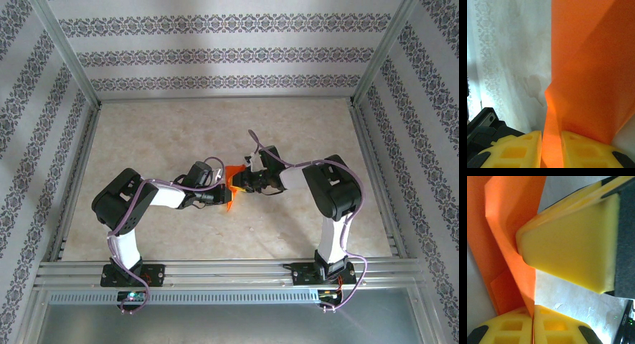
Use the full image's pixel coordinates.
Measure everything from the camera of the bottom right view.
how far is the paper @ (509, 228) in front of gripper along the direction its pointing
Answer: 0.6 cm
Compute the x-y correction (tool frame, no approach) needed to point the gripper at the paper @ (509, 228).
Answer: Left: 1.3 cm, then up: 5.5 cm
